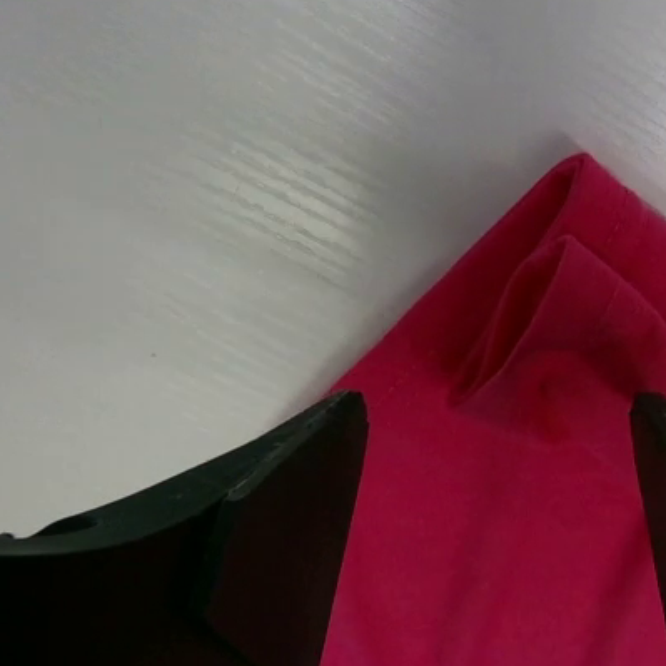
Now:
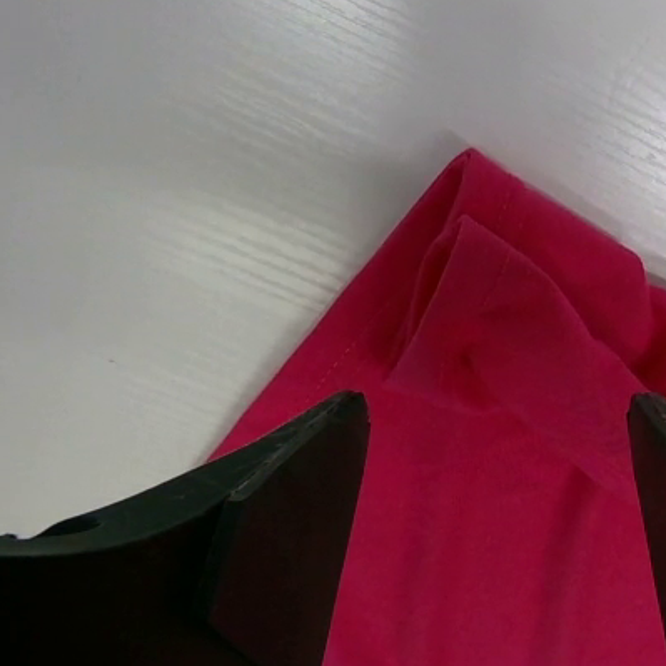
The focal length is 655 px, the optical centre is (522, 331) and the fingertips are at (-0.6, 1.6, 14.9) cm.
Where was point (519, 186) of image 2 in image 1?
[634, 200]
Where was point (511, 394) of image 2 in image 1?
[588, 428]
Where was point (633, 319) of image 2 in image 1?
out of view
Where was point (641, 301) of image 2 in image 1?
out of view
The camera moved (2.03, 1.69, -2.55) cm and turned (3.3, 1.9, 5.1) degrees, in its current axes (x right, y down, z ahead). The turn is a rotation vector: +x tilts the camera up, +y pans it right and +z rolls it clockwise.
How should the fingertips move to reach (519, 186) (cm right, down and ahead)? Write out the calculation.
Match in image 1: (634, 200)
Lens distortion: small
Without the rotation = (634, 200) rotated by (-3.3, -1.9, -5.1) degrees = (601, 231)
Disparity in x = 601 - 519 = 82 px
Pixels from centre = 601 - 522 = 79 px
Depth = (focal length * move right - pixels from centre * move ahead) / disparity = (655 * 2.03 - 79 * (-2.55)) / 82 = (1329.65 - (-201.45)) / 82 = 1531.1 / 82 = 18.7 cm
Right of the camera = (x - centre x) * depth / focal length = (519 - 522) * 18.7 / 655 = -0.1 cm
Down from the camera = (y - centre y) * depth / focal length = (186 - 331) * 18.7 / 655 = -4.1 cm
Offset = (right, down, depth) - fingertips = (-0.1, -4.1, 18.7) - (-0.6, 1.6, 14.9) = (0.5, -5.7, 3.8) cm
If I closed now, would that point be between the fingertips? no
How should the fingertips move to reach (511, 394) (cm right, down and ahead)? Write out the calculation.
Match in image 1: (588, 428)
Lens distortion: small
Without the rotation = (588, 428) rotated by (-3.3, -1.9, -5.1) degrees = (577, 461)
Disparity in y = 461 - 394 = 67 px
Pixels from centre = 461 - 331 = 130 px
Depth = (focal length * move down - pixels from centre * move ahead) / disparity = (655 * 1.69 - 130 * (-2.55)) / 67 = (1106.95 - (-331.5)) / 67 = 1438.45 / 67 = 21.5 cm
Right of the camera = (x - centre x) * depth / focal length = (511 - 522) * 21.5 / 655 = -0.4 cm
Down from the camera = (y - centre y) * depth / focal length = (394 - 331) * 21.5 / 655 = 2.1 cm
Offset = (right, down, depth) - fingertips = (-0.4, 2.1, 21.5) - (-0.6, 1.6, 14.9) = (0.2, 0.5, 6.6) cm
If I closed now, would that point be between the fingertips? no
